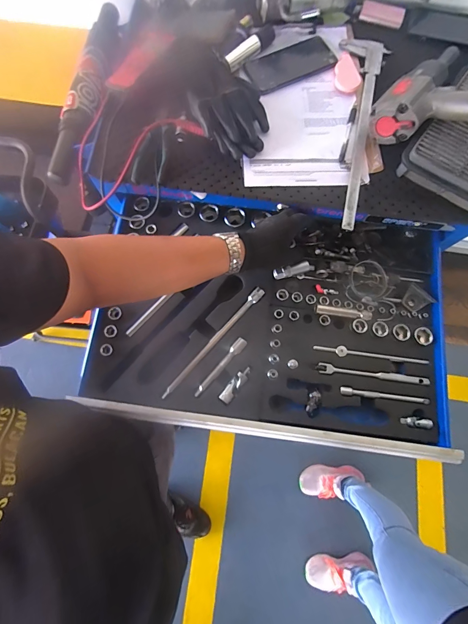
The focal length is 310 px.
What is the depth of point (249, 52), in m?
0.567
